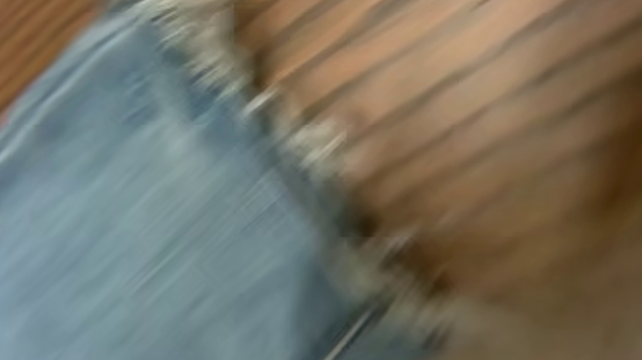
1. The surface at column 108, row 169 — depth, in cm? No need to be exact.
17
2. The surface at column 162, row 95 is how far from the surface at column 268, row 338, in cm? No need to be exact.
8
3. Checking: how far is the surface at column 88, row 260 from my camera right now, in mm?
187
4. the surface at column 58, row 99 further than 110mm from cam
Yes
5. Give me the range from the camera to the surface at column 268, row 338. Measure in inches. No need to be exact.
7
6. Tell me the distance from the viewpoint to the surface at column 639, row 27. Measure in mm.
114
